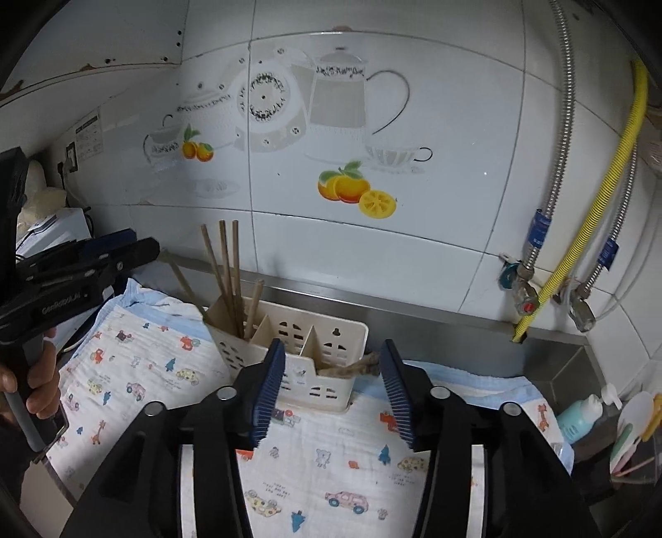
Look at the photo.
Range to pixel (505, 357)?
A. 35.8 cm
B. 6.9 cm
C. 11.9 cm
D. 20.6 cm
A. 35.8 cm

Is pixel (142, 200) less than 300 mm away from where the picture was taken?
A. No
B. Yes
A. No

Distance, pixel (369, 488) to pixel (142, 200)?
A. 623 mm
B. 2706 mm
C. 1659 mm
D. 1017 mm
A. 623 mm

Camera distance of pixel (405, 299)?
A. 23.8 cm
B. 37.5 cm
B. 37.5 cm

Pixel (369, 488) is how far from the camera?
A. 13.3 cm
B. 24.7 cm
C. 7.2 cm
B. 24.7 cm

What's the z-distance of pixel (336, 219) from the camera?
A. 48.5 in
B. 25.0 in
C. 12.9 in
C. 12.9 in

